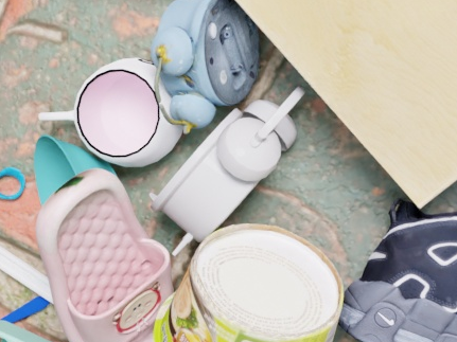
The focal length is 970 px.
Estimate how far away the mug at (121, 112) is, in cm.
81.9
